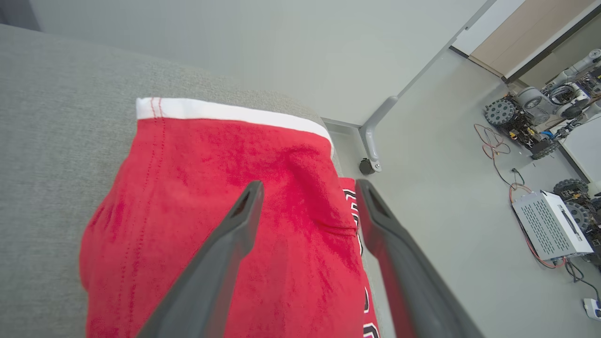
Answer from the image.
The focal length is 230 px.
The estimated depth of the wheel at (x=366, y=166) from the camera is 90.3 cm.
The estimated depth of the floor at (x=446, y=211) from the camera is 106.5 cm.
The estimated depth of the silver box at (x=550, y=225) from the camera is 111.6 cm.
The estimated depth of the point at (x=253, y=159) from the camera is 16.3 cm.
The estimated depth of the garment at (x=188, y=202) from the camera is 13.4 cm.
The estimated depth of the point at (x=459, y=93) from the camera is 200.4 cm.
